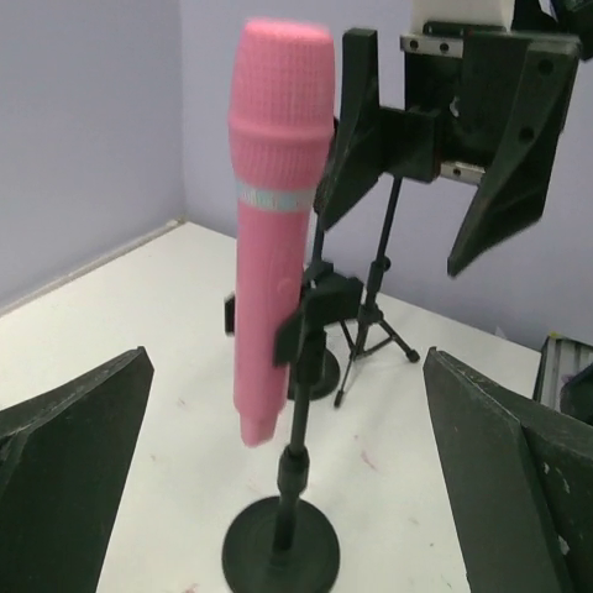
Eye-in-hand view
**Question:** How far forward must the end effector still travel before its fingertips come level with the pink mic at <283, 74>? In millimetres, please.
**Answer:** 97 millimetres

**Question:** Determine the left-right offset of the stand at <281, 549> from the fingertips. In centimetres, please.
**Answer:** Left: 1.8 centimetres

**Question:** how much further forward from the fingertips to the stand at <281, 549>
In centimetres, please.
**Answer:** 2.8 centimetres

